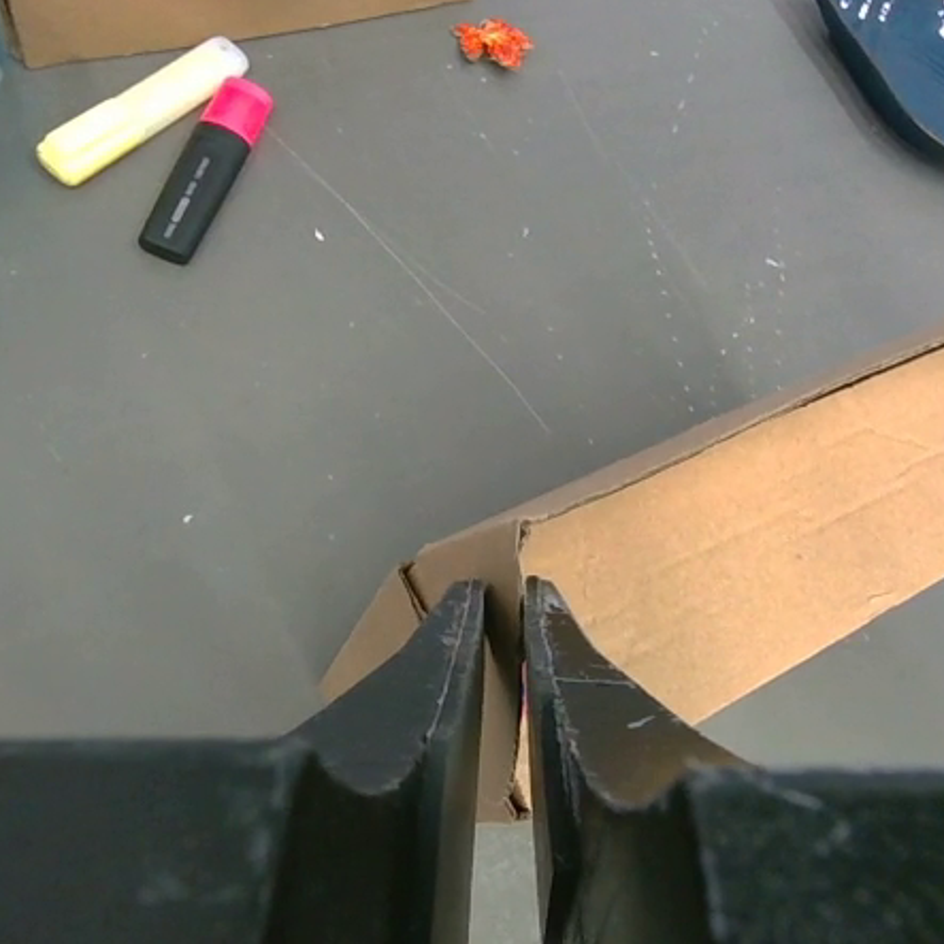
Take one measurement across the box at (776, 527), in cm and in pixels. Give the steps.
True size ≈ 6.2 cm
Edges: (719, 418), (834, 639)
Apparent size = √((834 − 719)² + (639 − 418)²) = 249 px
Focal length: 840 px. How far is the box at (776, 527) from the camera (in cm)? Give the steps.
Depth = focal length × true size ÷ apparent size = 840 × 6.2 ÷ 249 = 20.9 cm
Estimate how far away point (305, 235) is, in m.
0.413
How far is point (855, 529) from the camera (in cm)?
22.1
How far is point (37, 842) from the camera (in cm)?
3.2
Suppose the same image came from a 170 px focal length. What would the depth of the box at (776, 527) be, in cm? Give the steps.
Depth = focal length × true size ÷ apparent size = 170 × 6.2 ÷ 249 = 4.2 cm
